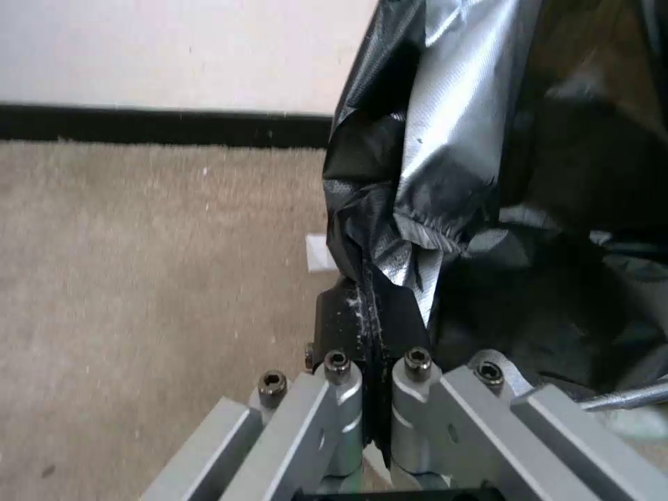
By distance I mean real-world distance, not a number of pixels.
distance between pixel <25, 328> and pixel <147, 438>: 19.4cm
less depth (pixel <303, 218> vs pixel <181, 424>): pixel <181, 424>
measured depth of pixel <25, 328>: 40.8cm
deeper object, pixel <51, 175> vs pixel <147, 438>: pixel <51, 175>
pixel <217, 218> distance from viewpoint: 52.0cm
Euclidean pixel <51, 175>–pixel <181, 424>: 38.1cm
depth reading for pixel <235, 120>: 56.8cm
